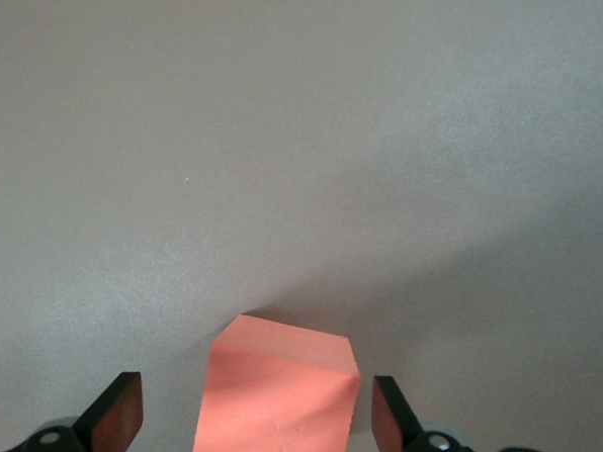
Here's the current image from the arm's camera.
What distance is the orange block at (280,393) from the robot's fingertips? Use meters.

0.011 m.

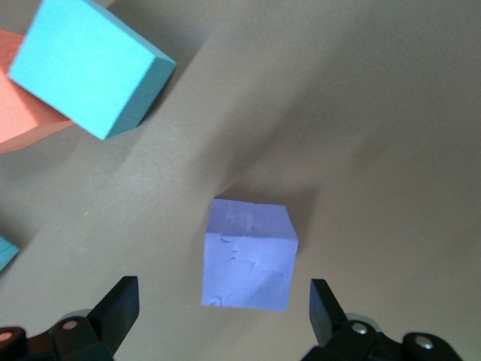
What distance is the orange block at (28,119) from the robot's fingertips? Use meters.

0.153 m.

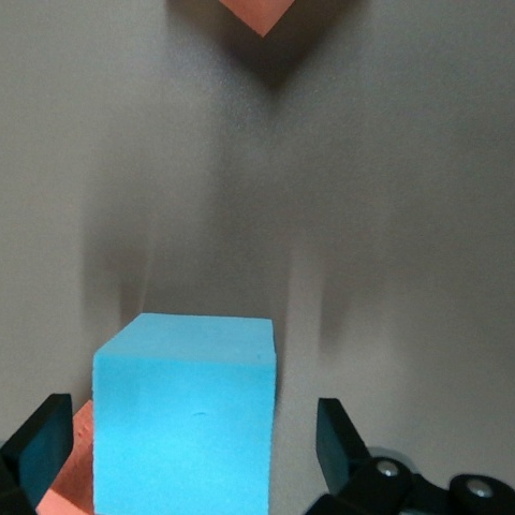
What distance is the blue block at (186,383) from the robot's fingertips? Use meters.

0.035 m.

